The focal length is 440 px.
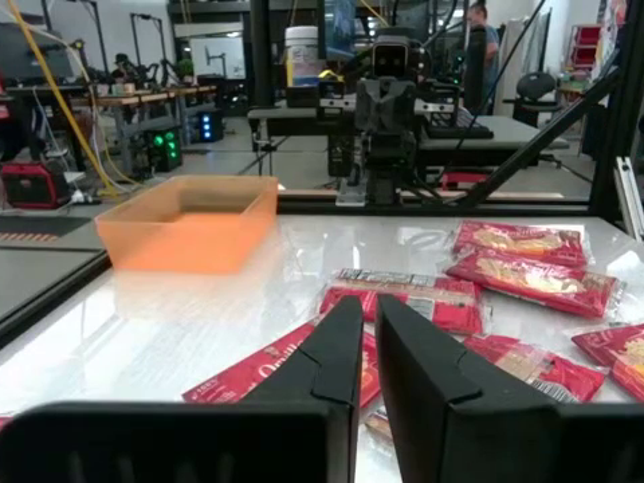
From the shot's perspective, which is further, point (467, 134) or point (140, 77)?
point (140, 77)

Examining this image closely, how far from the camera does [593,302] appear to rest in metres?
0.429

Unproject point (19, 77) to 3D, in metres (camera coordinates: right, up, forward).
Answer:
(-2.844, 1.546, 4.100)

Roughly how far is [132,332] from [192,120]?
5629mm

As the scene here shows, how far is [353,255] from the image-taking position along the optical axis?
0.592 metres

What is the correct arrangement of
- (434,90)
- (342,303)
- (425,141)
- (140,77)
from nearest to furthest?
1. (342,303)
2. (434,90)
3. (425,141)
4. (140,77)

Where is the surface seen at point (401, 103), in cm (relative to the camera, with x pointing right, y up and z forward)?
(10.0, 17.1, 54.1)

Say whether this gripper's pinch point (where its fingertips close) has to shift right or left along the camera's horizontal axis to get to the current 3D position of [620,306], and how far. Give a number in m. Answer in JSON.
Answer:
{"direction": "right", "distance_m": 0.297}

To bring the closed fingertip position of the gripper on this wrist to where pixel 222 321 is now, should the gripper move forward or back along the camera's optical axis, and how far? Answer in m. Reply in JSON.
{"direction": "forward", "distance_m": 0.337}

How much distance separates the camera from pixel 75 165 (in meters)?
4.232

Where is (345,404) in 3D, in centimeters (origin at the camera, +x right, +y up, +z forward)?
(0.3, -2.3, 6.0)

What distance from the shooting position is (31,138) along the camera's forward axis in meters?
3.875

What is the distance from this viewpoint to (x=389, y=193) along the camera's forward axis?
744mm

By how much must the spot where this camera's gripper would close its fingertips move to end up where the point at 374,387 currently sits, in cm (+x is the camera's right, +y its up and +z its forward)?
(3.1, -9.6, 23.4)

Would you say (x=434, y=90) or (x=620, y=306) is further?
(x=434, y=90)

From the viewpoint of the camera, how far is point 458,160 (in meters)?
1.049

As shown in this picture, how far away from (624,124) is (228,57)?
5.334 metres

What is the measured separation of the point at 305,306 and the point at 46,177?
3.973m

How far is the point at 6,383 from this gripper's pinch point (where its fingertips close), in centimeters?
38.7

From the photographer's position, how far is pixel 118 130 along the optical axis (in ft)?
15.265

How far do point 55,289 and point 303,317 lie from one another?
0.924 ft

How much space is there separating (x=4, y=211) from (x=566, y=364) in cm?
450.0

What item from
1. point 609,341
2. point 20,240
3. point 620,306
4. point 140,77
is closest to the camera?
point 609,341

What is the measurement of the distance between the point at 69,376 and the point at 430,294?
345 mm

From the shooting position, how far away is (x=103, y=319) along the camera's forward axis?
0.455 metres

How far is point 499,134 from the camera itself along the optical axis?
110.8 cm

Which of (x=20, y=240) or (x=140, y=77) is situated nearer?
(x=20, y=240)
